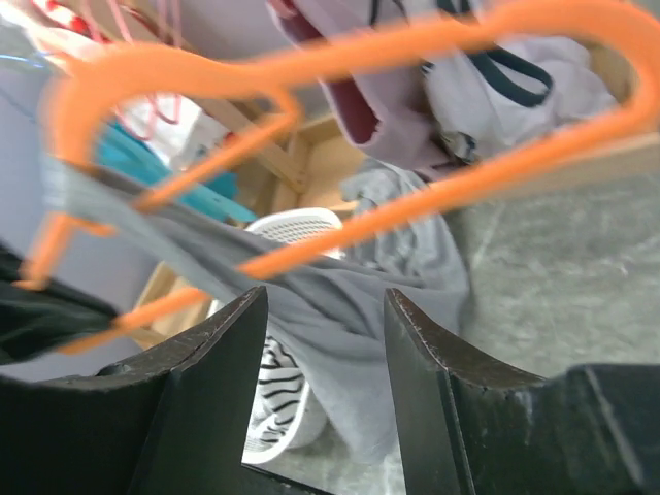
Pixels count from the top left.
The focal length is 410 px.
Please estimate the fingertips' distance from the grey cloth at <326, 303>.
0.130 meters from the fingertips.
